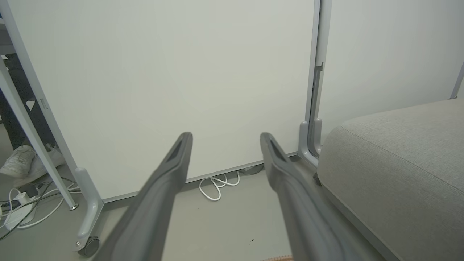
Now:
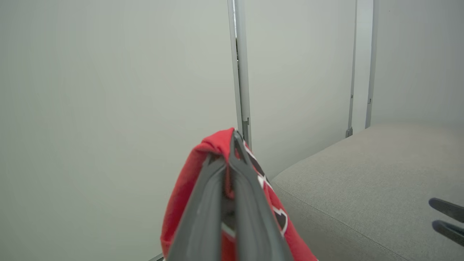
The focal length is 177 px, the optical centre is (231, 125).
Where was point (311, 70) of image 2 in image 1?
[414, 12]
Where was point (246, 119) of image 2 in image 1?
[320, 64]
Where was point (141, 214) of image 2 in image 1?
[213, 134]
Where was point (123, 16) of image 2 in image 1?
out of view
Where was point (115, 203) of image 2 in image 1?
[195, 121]
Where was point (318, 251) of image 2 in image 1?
[375, 189]
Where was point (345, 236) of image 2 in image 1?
[413, 176]
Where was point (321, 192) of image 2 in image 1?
[395, 136]
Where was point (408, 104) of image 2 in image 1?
out of view
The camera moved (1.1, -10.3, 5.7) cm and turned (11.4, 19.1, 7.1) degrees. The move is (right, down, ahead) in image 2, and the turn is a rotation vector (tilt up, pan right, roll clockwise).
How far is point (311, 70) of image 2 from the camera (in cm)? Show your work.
Same point in image 1: (414, 12)
Lens distortion: too large to triangulate
Depth ≈ 101.7 cm
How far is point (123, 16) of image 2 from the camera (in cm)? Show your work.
Same point in image 1: out of view, so can't triangulate
Depth ≈ 48.2 cm
